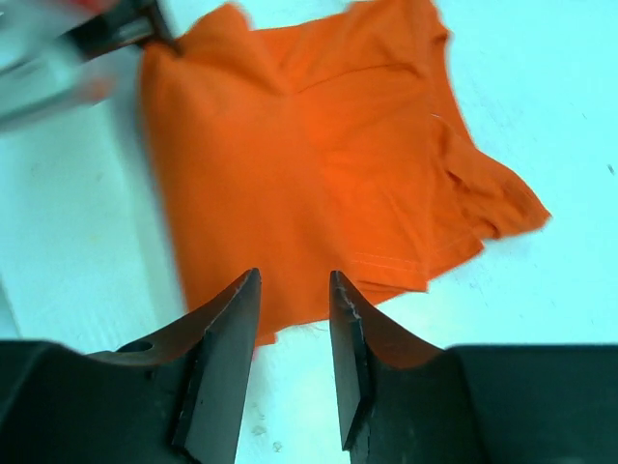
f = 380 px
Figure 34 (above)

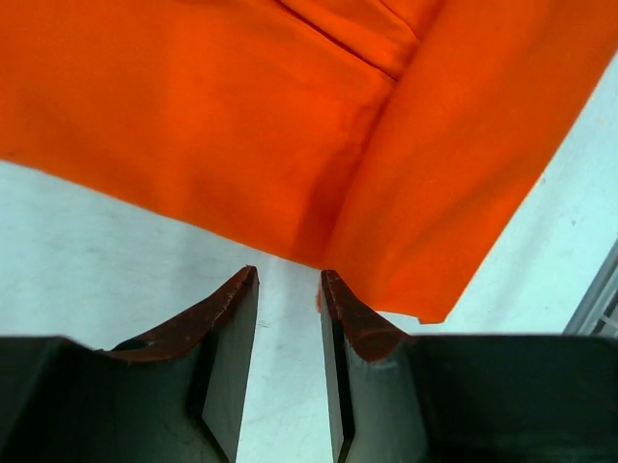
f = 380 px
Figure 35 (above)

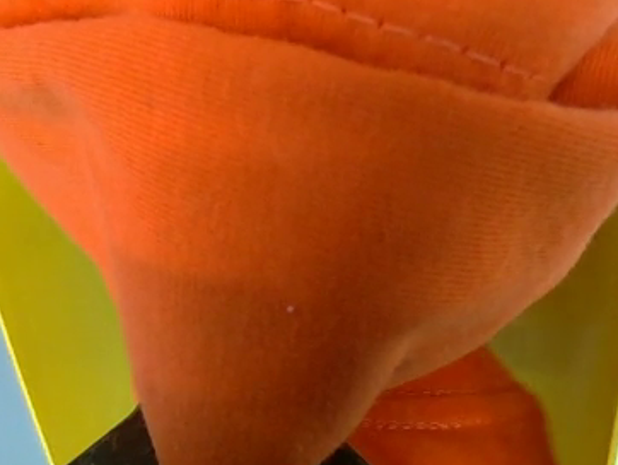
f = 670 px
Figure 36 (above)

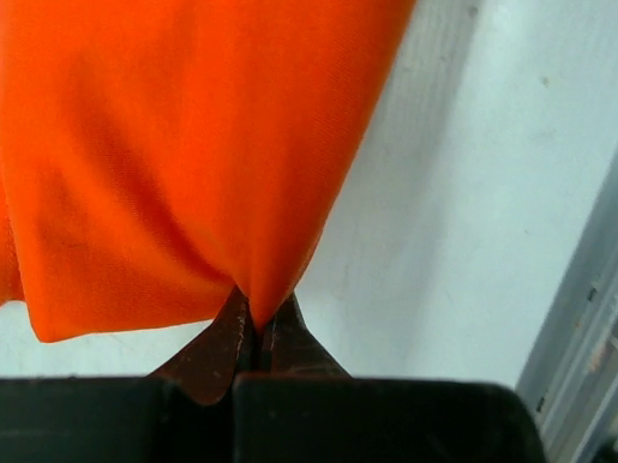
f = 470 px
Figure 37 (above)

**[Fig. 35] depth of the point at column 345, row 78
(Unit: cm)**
Estimated at 16.5 cm.

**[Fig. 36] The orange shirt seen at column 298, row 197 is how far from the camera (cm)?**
7.5 cm.

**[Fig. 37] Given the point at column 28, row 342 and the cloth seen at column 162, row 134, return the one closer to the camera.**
The cloth seen at column 162, row 134 sits closer.

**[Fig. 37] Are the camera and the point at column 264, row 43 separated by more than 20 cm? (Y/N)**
N

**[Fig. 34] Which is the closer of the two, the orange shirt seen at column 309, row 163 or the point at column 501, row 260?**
The orange shirt seen at column 309, row 163 is in front.

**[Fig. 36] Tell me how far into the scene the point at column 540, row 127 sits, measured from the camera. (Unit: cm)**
Around 7.8 cm.

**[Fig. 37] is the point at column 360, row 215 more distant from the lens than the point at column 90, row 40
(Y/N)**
Y

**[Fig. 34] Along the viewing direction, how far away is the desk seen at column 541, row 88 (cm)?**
I'd say 35.4 cm.

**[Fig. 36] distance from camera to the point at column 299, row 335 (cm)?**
About 7.6 cm from the camera.

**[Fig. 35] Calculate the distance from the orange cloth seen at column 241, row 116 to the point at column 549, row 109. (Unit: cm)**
My estimate is 13.3 cm.

